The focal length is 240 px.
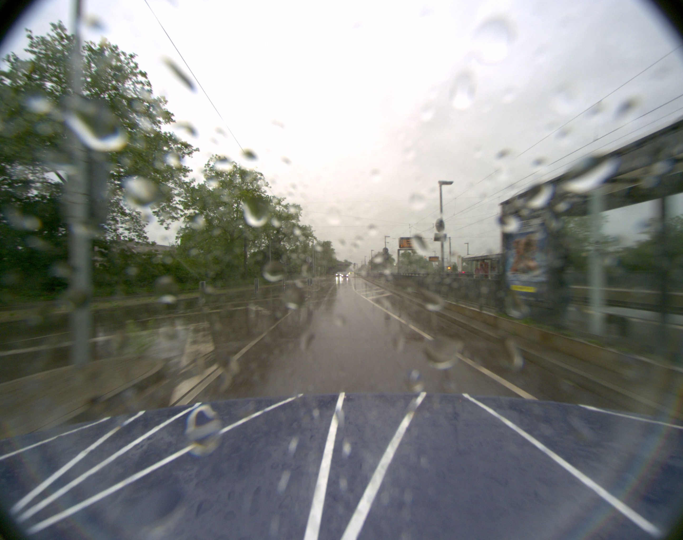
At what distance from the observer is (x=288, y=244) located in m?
46.5

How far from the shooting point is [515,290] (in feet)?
16.5

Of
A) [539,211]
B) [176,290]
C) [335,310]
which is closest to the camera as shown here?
[539,211]

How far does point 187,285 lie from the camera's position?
22861 mm

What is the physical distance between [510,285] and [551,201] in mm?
1829

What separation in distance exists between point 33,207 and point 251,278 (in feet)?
66.7

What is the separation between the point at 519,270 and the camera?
4.96 meters

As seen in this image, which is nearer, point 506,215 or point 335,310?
point 506,215

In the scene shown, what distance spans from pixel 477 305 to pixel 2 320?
17.1 metres

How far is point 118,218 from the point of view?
19825mm

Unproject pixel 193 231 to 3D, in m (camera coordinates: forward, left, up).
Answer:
(25.48, 15.90, 4.34)

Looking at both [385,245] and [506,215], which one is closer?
[506,215]

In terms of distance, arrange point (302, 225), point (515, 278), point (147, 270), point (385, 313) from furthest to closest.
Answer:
point (302, 225) > point (147, 270) > point (385, 313) > point (515, 278)

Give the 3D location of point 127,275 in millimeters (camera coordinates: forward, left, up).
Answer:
(19249, 17282, -211)

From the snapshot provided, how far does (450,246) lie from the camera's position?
71.9 metres

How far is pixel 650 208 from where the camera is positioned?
165 inches

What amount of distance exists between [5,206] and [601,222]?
2551 cm

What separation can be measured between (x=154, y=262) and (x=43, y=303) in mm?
6715

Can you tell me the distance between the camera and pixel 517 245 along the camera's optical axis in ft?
16.2

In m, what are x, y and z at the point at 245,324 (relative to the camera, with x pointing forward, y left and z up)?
(8.16, 3.31, -1.74)

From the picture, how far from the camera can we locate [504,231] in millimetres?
5328

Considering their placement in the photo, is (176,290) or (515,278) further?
(176,290)

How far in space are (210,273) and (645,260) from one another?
147ft
